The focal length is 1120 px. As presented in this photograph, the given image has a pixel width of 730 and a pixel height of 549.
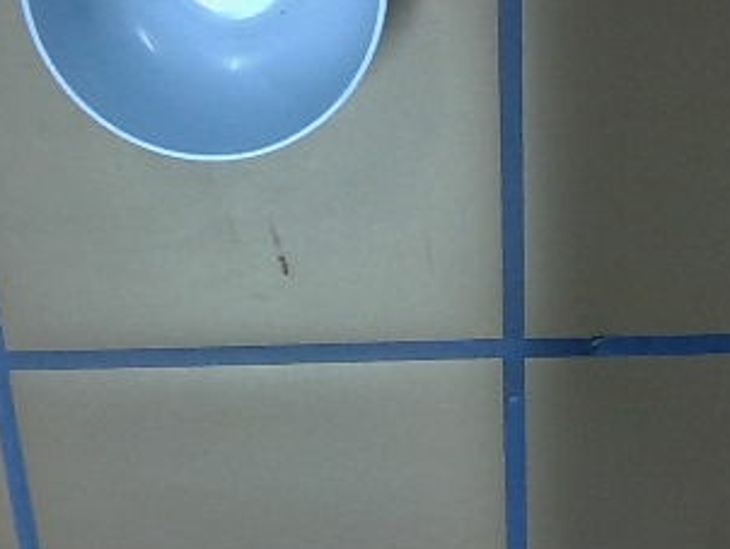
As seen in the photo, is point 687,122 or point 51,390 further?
point 51,390

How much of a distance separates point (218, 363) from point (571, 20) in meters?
0.224

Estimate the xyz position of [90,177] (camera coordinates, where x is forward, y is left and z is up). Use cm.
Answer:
(49.7, 12.0, 4.3)

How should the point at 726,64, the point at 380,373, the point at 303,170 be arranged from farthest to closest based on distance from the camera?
1. the point at 380,373
2. the point at 303,170
3. the point at 726,64

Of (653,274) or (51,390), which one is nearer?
(653,274)

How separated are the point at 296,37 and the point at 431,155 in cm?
7.8

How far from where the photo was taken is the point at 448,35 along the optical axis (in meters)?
0.458

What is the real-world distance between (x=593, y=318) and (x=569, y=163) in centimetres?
7.4

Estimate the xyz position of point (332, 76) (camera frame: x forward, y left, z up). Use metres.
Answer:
(0.425, 0.012, 0.076)

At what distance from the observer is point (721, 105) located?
457mm

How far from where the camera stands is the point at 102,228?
0.506m

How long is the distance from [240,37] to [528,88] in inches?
4.76

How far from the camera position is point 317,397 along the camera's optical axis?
530 millimetres

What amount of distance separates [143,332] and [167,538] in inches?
4.42

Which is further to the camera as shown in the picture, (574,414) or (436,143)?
(574,414)

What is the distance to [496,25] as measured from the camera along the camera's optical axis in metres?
0.453

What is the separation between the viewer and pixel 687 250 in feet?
1.590

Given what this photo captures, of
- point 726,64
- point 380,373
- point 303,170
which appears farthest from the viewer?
point 380,373

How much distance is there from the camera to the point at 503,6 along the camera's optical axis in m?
0.450

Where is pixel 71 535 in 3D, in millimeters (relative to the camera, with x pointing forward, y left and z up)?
(573, 145, -128)

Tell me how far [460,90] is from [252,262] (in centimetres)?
12.2

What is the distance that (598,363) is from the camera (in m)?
0.511

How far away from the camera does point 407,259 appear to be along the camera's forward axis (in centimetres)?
49.9
